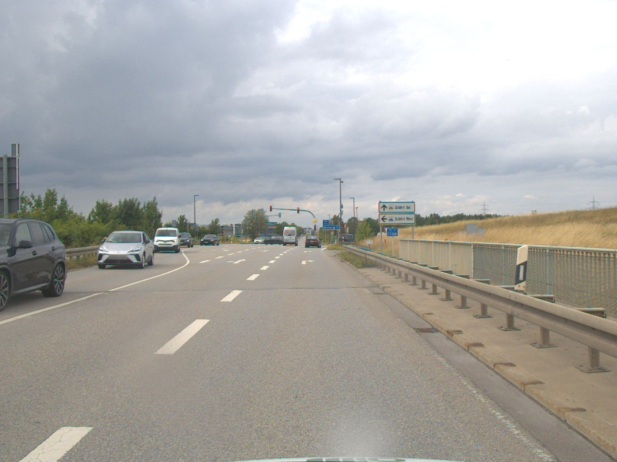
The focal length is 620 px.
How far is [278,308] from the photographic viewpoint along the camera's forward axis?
12.7 m

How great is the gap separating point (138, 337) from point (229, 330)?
4.66 ft

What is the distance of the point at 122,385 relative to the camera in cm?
618

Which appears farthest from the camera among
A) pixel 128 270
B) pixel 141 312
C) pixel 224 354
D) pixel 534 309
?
pixel 128 270

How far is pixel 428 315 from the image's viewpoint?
11046mm

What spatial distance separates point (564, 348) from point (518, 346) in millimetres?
579

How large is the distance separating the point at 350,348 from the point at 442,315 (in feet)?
10.3

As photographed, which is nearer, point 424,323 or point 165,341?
point 165,341

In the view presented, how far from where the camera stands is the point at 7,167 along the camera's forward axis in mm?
31894

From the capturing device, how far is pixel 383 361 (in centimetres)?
740

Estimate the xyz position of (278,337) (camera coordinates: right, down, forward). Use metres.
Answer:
(-0.44, 1.49, 9.15)

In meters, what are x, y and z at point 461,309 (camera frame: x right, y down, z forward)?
(2.86, 1.40, 11.54)

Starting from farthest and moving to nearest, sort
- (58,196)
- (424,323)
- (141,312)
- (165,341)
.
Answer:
(58,196), (141,312), (424,323), (165,341)

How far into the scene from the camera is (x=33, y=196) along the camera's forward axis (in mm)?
50167

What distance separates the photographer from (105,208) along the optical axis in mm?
69246

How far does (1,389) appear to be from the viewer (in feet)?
20.1

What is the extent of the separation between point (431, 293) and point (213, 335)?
266 inches

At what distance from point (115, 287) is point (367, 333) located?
10.3 meters

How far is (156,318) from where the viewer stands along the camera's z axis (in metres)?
11.1

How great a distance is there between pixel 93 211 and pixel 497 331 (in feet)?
221

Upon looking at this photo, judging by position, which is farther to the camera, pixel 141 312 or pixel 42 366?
pixel 141 312

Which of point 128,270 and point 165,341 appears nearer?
point 165,341

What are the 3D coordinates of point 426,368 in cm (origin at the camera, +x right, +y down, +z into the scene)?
(136, 151, 714)
